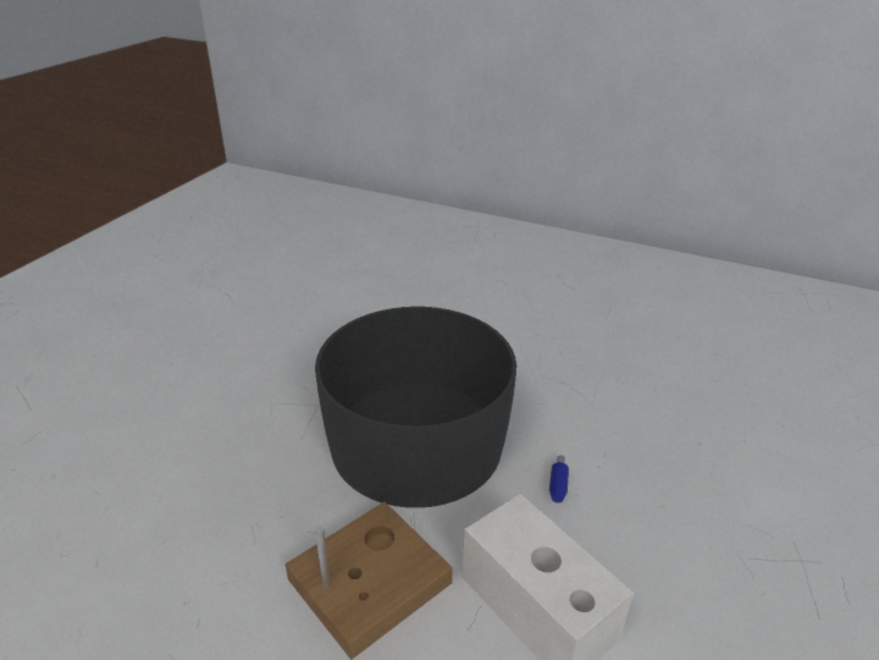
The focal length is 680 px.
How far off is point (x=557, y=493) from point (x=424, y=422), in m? around 0.113 m
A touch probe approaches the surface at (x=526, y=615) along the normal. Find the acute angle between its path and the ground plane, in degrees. around 0 deg
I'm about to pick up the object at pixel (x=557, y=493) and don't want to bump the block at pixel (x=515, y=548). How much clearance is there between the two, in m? around 0.039 m
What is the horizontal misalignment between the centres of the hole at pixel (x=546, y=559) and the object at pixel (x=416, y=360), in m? around 0.150 m
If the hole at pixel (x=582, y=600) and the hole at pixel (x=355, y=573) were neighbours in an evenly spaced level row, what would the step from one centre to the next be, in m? around 0.122 m
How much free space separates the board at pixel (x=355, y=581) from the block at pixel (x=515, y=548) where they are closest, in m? around 0.007 m
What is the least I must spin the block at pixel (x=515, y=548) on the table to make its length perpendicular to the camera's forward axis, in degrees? around 52 deg
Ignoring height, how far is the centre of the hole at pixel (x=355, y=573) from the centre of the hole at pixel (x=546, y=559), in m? around 0.103 m
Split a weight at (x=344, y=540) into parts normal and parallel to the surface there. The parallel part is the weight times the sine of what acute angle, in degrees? around 0 deg
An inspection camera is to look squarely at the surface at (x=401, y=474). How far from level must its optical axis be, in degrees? around 4 deg
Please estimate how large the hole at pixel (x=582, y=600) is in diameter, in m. around 0.012 m
